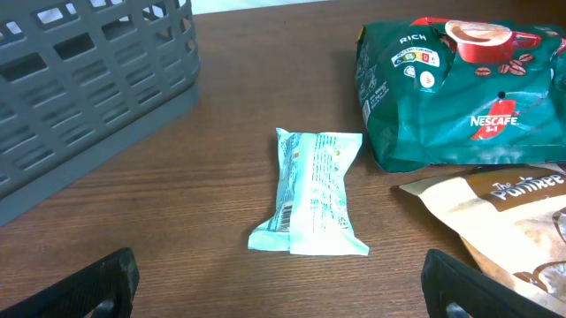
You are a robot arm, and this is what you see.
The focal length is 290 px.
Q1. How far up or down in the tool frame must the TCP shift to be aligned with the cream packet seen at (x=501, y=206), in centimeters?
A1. Down: 5.0 cm.

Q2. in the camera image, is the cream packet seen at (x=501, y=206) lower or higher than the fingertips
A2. Higher.

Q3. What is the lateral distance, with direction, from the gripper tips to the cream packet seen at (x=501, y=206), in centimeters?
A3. Right: 16.5 cm.

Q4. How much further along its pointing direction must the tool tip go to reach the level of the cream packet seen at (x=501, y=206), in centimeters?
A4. 10.7 cm.

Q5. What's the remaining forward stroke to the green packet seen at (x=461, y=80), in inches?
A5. 7.3 in.

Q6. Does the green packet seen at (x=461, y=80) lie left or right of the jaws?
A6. Right.

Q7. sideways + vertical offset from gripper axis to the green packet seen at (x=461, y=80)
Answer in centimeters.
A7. Right: 15.8 cm, up: 2.9 cm.

